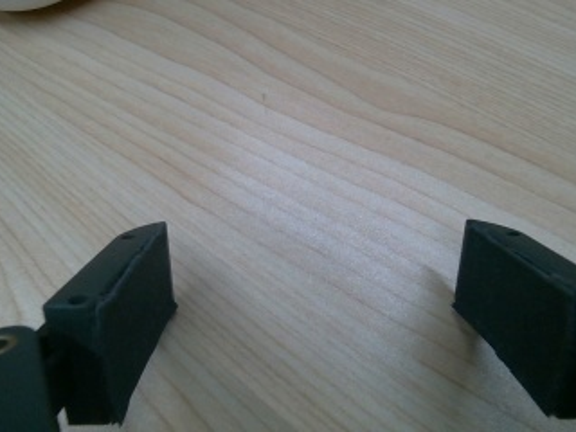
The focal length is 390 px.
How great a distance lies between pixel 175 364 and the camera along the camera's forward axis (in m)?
0.098

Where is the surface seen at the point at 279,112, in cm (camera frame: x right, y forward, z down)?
(-0.3, 14.1, -3.7)

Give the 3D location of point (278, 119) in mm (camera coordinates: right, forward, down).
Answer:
(-3, 139, -34)

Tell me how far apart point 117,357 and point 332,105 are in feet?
0.363

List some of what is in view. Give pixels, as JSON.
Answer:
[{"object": "bin", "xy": [13, 6]}]

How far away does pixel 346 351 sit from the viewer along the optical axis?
0.329 feet

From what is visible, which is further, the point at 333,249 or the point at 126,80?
the point at 126,80

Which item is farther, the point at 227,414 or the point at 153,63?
the point at 153,63

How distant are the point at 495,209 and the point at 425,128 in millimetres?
37

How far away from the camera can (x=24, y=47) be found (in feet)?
0.511

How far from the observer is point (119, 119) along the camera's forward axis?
13.8 centimetres

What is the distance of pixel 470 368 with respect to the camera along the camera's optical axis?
0.099 meters

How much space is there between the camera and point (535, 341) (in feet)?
0.229

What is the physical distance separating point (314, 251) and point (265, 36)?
0.098 meters

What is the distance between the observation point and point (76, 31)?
0.529ft

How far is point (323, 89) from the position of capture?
0.147 metres

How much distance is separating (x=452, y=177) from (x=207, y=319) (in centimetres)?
8.8

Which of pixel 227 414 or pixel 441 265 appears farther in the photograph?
pixel 441 265
